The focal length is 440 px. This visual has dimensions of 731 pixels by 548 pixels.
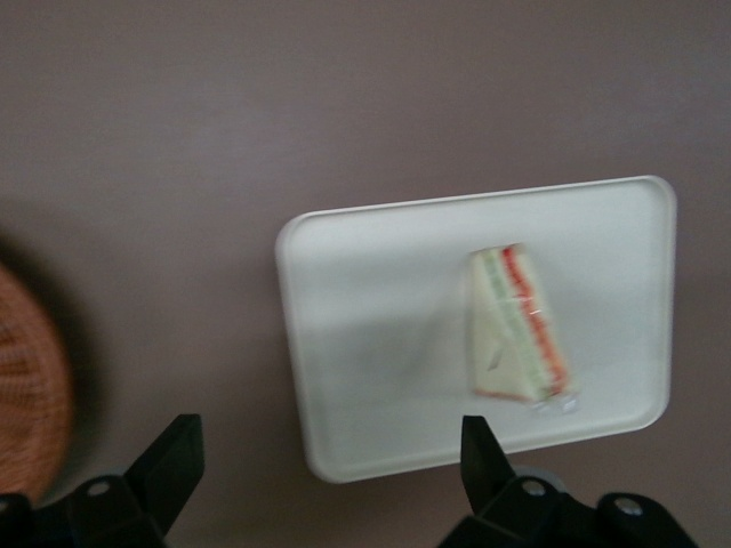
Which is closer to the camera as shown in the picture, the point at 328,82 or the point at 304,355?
the point at 328,82

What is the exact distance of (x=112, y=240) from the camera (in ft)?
1.237

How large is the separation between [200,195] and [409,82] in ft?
0.677

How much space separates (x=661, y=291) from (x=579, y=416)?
153mm

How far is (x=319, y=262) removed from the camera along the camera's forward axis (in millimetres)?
401

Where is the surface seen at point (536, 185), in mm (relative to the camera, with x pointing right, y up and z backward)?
(158, 89, -416)

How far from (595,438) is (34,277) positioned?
56.3 cm

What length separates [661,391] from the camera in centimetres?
47.2

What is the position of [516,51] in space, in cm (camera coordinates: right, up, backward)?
(13.2, 20.3, -39.2)

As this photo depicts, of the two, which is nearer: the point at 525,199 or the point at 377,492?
the point at 525,199

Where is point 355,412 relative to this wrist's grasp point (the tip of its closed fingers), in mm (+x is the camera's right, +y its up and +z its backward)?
(0, -77, -269)

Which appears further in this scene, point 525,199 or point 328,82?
point 525,199

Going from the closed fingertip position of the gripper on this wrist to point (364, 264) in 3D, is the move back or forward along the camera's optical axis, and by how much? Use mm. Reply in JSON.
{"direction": "forward", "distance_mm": 244}

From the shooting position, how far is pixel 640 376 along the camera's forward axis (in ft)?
1.525

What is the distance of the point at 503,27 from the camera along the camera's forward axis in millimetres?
387

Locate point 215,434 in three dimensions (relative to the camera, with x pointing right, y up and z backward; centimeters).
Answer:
(-14.6, -14.7, -42.1)

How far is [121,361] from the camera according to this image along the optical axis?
39.5 centimetres

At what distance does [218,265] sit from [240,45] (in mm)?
186

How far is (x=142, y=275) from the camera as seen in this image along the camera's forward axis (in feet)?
1.264

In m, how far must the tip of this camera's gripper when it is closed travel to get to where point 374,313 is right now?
0.255

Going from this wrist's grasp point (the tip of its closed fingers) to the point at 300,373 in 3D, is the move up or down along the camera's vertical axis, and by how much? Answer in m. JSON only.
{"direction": "down", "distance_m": 0.036}

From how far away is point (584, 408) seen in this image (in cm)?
46.3

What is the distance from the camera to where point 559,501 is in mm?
100

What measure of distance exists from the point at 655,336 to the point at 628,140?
0.201 m

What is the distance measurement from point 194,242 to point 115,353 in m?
0.123
